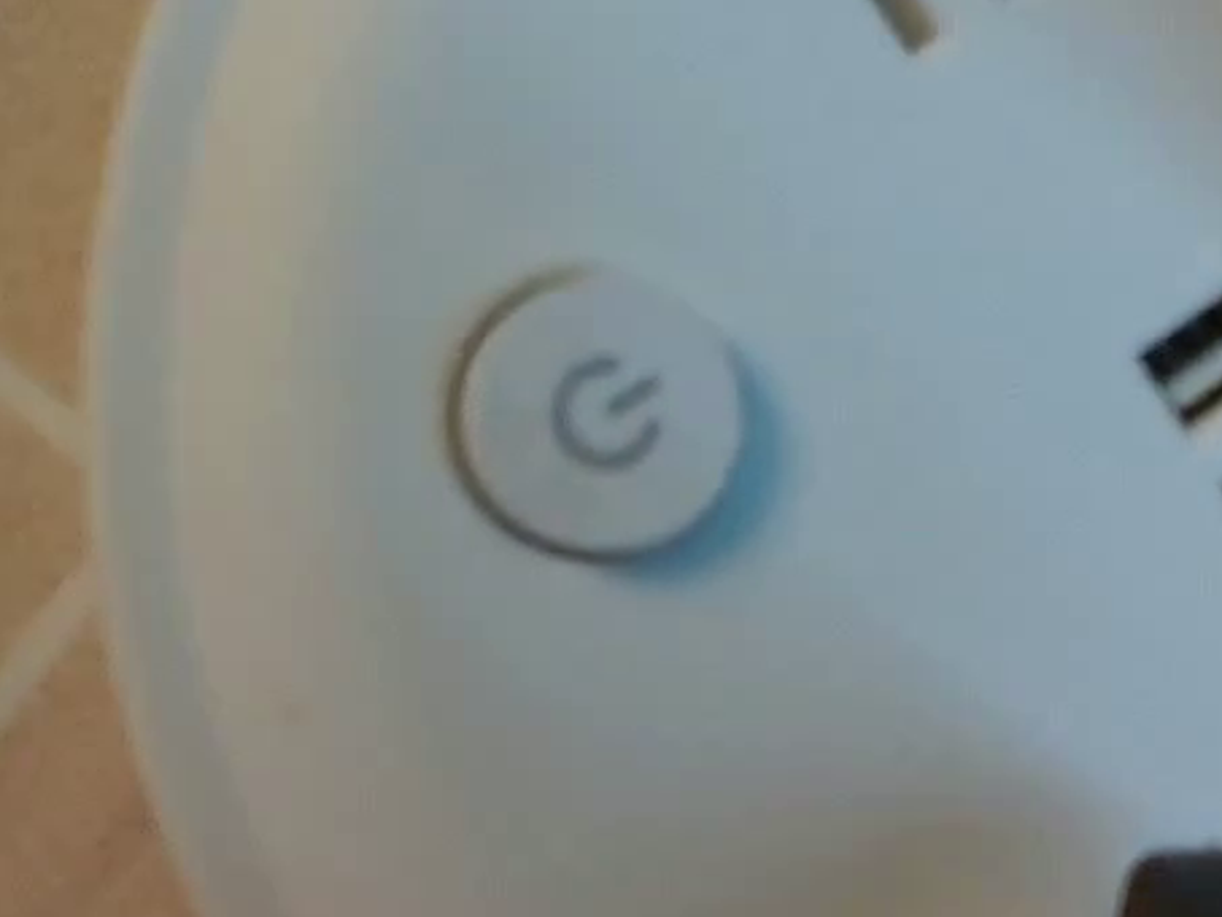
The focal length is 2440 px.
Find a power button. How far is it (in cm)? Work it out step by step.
Position in the image: (600, 413)
Opposite edges: (465, 360), (729, 478)
Size in the image = √((729 − 465)² + (478 − 360)²) = 289 px
True size ≈ 1.5 cm
Depth = focal length × true size / size in the image = 2440 × 1.5 / 289 = 12.7 cm
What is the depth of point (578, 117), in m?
0.130
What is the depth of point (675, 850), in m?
0.129
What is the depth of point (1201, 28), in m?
0.134
